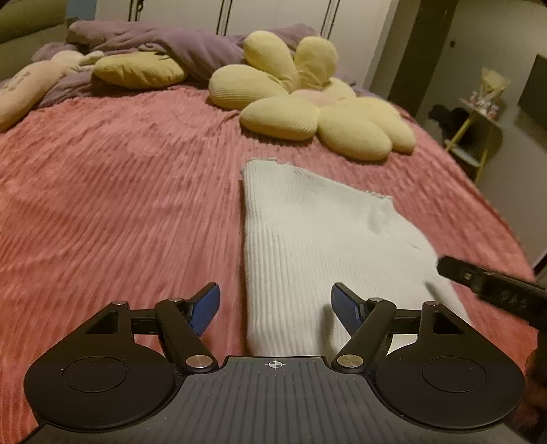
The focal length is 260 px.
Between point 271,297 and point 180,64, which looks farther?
point 180,64

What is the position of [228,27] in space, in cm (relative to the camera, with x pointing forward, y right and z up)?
(152.5, -35.2, 153.3)

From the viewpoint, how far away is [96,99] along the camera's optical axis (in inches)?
20.18

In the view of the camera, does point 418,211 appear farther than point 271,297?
Yes

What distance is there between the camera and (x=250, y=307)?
0.180 metres

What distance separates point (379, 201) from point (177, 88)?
1.962 ft

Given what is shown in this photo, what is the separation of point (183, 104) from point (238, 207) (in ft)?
1.255

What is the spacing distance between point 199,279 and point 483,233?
510mm

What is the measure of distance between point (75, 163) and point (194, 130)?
0.738 ft

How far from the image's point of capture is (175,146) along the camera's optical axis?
386 mm

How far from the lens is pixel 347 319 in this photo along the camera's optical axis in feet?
0.388

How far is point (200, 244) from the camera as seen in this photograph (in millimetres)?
253

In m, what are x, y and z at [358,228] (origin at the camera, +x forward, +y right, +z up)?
(0.284, 0.097, -0.003)

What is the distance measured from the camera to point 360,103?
23.59 inches

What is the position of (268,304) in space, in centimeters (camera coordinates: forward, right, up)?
(17.6, -0.4, -5.6)

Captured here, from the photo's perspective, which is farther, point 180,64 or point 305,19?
point 305,19

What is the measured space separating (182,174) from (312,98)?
1.312ft

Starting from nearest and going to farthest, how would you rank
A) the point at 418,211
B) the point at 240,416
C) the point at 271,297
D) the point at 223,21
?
the point at 240,416 < the point at 271,297 < the point at 418,211 < the point at 223,21

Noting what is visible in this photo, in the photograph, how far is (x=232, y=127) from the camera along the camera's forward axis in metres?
0.464

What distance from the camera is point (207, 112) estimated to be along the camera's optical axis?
1.672 feet

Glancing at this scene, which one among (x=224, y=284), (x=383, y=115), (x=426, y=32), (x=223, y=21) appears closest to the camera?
(x=224, y=284)

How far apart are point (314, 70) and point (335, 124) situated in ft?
0.924

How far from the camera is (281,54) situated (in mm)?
560
